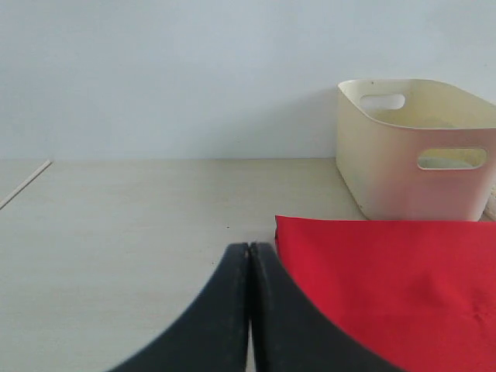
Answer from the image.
Prompt: Which way must you shift to be aligned with the red cloth located at [387, 287]: left or right?
Response: right

Prompt: How far should the end effector advance along its axis to be level with the red cloth located at [387, 287]?
Response: about 22.1 cm

Prompt: Give the vertical distance between the gripper's pointing direction and the red cloth located at [387, 287] in the hand-mounted camera view.
Response: 17.6 cm down

